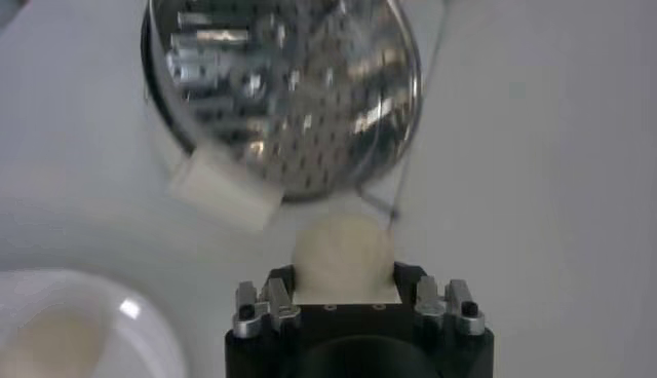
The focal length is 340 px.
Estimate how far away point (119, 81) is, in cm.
42.9
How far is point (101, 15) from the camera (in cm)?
42.9
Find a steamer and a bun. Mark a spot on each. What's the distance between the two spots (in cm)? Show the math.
Steamer: pixel (283, 93), depth ≈ 37.5 cm
Bun: pixel (342, 255), depth ≈ 22.7 cm
Gap across the image ≈ 16.4 cm
Depth gap = 37.5 - 22.7 = 14.8 cm
Distance = sqrt(gap across the image^2 + depth gap^2) = sqrt(16.4^2 + 14.8^2) = 22.1 cm
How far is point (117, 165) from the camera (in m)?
0.415
